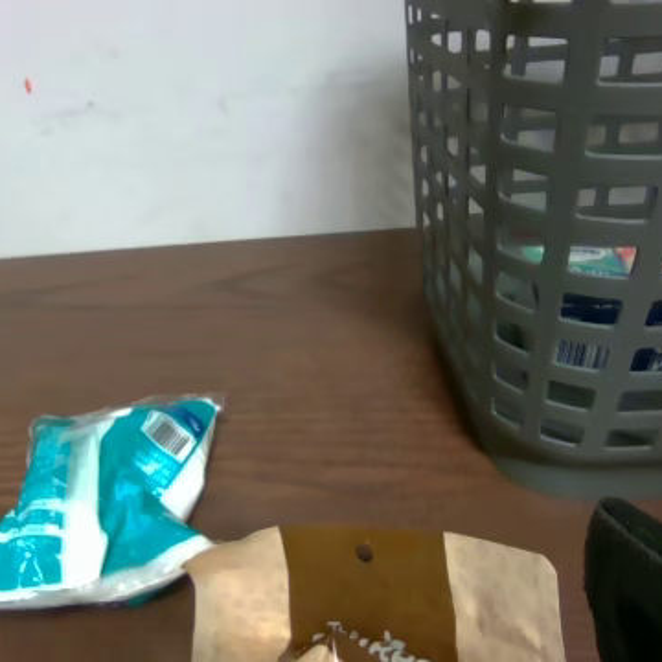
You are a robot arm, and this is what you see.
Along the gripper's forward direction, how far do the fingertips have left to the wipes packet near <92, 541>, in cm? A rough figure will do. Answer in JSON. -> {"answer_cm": 12}
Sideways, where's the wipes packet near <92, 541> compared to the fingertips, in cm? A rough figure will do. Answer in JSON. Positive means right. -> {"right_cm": -7}
